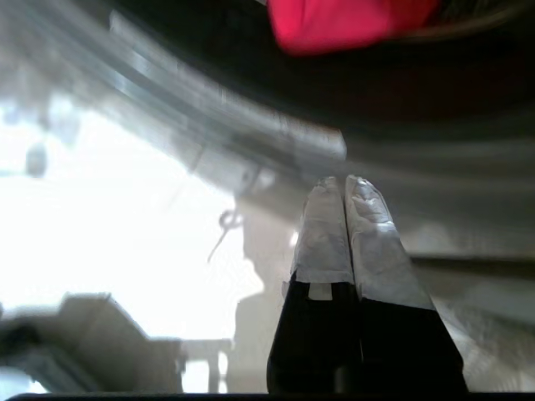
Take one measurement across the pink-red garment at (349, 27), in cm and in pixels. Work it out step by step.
Actual span ≈ 12.2 cm
Edge pixels: (272, 27), (419, 27)
Apparent span = 419 − 272 = 147 px
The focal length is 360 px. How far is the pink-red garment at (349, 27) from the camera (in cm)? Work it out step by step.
Depth = focal length × actual span / apparent span = 360 × 12.2 / 147 = 29.9 cm
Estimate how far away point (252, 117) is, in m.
0.361
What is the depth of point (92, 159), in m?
0.622
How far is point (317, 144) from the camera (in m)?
0.350
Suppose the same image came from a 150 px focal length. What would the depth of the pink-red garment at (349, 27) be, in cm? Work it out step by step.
Depth = focal length × actual span / apparent span = 150 × 12.2 / 147 = 12.4 cm
